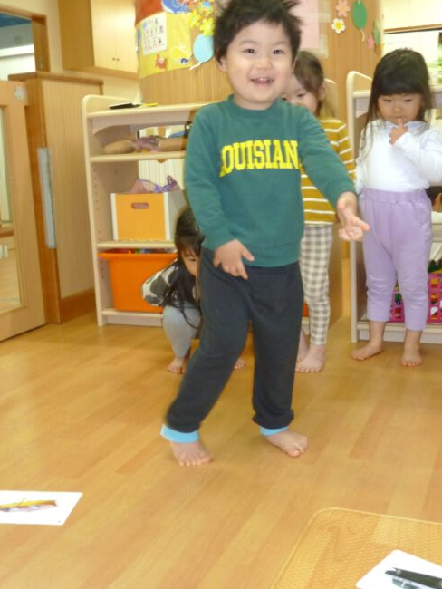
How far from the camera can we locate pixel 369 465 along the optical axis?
175cm

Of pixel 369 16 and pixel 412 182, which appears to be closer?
pixel 412 182

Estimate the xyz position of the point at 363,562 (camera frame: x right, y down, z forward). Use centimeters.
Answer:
(27, 51, 133)

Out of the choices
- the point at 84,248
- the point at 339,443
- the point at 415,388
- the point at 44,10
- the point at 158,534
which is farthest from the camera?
the point at 44,10

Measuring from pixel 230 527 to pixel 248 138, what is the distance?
0.88 metres

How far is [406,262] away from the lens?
250 centimetres

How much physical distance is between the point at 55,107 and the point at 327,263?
5.32 feet

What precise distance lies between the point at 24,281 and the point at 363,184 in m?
1.64

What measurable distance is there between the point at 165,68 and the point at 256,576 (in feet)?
9.91

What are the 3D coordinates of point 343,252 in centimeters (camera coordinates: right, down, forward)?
(65, -22, 362)

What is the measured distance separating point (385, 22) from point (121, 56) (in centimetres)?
304

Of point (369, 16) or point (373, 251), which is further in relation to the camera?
point (369, 16)

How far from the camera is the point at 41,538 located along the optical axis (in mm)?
1474

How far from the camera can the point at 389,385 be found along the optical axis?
2332 millimetres

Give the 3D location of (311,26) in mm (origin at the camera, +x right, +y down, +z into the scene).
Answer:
(475, -1410, 3545)

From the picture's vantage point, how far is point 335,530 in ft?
4.74

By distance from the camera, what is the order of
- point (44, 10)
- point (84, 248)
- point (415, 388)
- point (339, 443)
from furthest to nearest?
point (44, 10)
point (84, 248)
point (415, 388)
point (339, 443)

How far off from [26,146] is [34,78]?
32 cm

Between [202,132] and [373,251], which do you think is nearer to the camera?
[202,132]

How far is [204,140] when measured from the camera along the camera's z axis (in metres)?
1.61

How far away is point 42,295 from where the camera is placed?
3.35 m

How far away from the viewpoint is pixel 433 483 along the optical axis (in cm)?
164

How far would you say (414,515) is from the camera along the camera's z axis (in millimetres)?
1495
